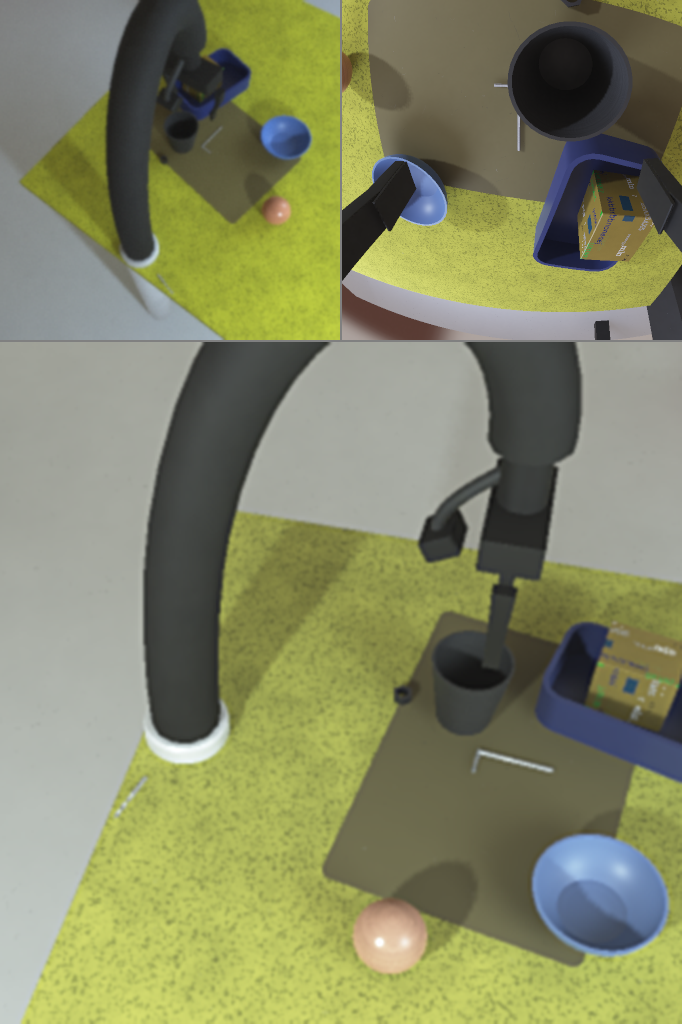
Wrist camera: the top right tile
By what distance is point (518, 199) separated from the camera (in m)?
0.337

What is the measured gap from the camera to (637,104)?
22.6cm

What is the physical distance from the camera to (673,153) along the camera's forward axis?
0.831 ft

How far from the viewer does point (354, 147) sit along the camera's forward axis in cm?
33.9

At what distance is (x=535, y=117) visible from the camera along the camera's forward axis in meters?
0.177

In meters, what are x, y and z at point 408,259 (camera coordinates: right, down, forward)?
(-0.260, 0.225, 0.522)

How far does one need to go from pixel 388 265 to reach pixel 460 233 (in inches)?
14.01

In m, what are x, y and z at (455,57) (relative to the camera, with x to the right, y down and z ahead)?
(-0.064, -0.120, 0.231)

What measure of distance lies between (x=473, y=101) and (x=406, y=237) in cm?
35.2

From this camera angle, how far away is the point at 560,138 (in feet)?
0.562

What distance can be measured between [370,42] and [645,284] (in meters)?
0.692

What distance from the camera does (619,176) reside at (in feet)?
0.894

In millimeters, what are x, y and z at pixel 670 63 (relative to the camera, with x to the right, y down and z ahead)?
(168, -112, 191)

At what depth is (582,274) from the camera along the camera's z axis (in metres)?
0.438

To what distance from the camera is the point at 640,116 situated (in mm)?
234
